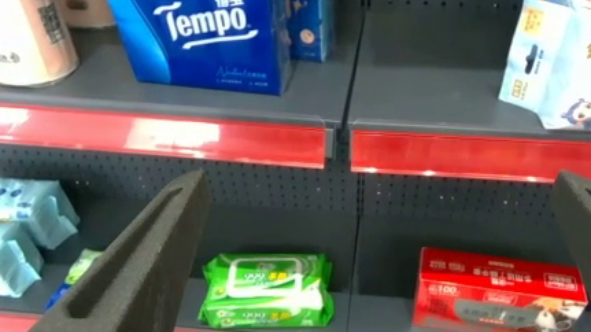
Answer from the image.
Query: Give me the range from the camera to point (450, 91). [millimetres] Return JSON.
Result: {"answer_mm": 459}
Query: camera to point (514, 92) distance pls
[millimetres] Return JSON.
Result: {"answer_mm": 430}
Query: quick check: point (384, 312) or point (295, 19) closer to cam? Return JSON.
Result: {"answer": "point (295, 19)"}
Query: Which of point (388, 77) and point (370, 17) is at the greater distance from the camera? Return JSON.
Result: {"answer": "point (370, 17)"}
